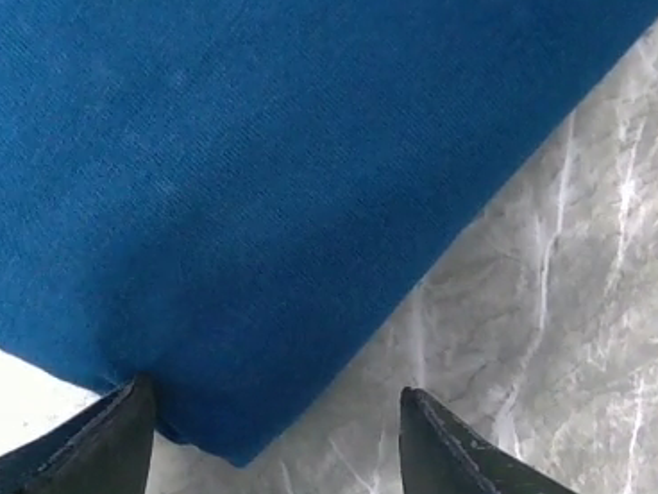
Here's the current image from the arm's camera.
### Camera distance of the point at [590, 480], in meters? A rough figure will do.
0.17 meters

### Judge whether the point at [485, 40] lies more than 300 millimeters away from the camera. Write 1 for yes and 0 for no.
0

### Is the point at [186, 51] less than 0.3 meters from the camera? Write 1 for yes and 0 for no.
1

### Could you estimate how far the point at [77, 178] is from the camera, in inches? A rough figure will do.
5 inches

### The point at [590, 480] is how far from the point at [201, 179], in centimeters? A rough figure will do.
12 centimeters

